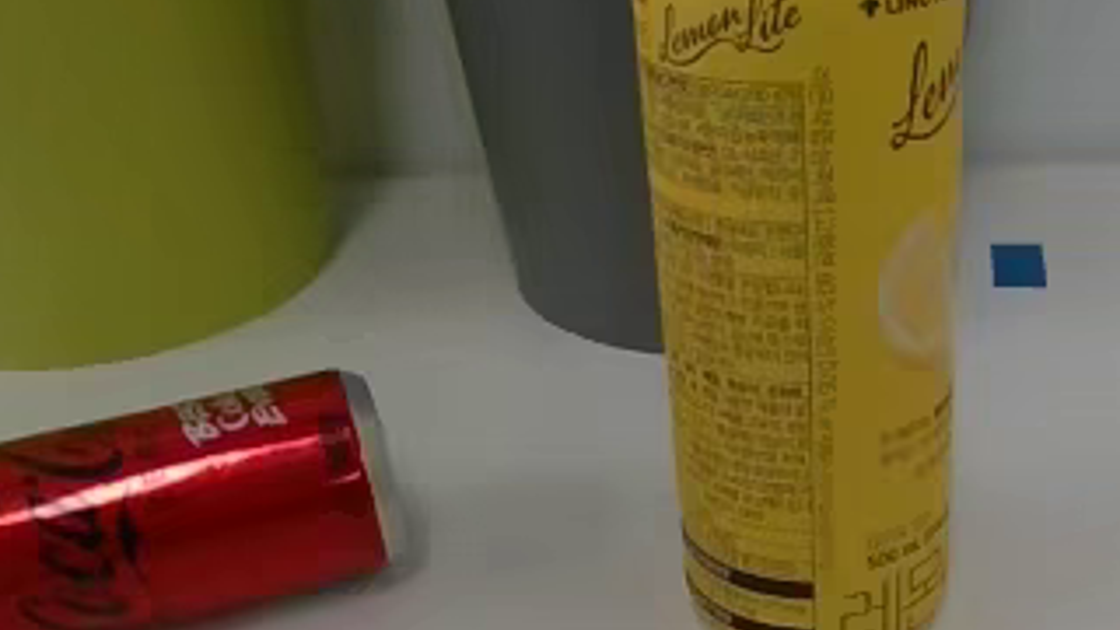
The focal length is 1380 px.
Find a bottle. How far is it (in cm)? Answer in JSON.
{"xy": [799, 12], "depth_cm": 23.4}
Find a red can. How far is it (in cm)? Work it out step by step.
Location: (68, 540)
Endpoints: (131, 417), (178, 622)
Apparent size = √((178 - 131)² + (622 - 417)²) = 210 px
True size ≈ 5.0 cm
Distance = focal length × true size / apparent size = 1380 × 5.0 / 210 = 32.9 cm
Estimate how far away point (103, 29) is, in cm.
40.6
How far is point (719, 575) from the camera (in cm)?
31.2
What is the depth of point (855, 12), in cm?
23.5
